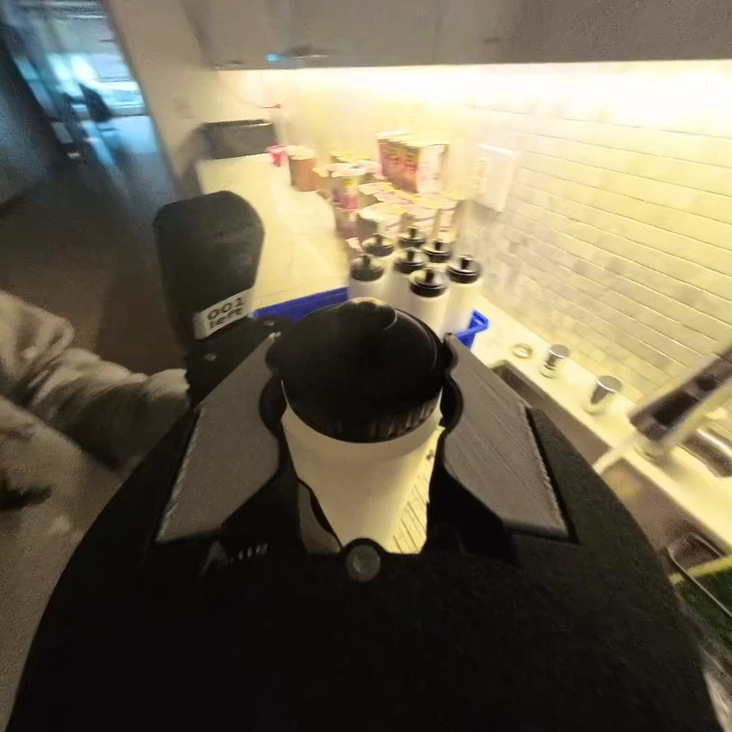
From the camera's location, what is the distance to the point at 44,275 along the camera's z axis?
2.82 meters

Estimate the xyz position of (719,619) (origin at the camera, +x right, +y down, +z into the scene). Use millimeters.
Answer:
(461, 330, 400)

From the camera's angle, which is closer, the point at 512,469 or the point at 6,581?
the point at 512,469

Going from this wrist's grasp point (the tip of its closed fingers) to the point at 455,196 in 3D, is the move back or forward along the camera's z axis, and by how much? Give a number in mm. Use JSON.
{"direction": "forward", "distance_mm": 655}

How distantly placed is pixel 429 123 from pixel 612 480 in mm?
945

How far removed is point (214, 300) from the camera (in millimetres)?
165

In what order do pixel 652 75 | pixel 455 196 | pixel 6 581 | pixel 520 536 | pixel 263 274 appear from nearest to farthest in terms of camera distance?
pixel 520 536, pixel 6 581, pixel 652 75, pixel 455 196, pixel 263 274

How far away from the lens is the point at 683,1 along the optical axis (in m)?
0.17

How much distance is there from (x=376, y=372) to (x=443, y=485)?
4.5cm

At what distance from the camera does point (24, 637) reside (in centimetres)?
15.9

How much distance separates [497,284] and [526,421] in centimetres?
79.6

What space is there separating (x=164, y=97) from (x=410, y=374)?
3.19 m

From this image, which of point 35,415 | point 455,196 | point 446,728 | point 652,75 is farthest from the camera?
point 455,196

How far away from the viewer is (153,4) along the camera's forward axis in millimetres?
1926

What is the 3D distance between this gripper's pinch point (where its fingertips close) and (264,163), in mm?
2470

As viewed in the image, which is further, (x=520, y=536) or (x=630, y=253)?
(x=630, y=253)

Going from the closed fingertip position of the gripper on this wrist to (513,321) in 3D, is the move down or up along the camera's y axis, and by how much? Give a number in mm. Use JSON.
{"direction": "up", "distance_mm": 95}

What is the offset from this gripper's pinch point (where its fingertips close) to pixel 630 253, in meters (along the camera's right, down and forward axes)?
(0.438, -0.171, 0.356)

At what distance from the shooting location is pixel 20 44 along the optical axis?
15.632ft

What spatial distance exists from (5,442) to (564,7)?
490 mm

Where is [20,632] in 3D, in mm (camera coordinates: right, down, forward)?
(-176, 136, 156)

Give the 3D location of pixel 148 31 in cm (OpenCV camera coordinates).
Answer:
(-140.6, -216.5, 198.9)

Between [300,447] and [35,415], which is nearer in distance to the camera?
[300,447]

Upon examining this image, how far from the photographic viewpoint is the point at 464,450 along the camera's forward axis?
77mm

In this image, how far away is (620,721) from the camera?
3.7 cm

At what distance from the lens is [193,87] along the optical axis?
220.9cm

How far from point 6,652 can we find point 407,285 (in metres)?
0.55
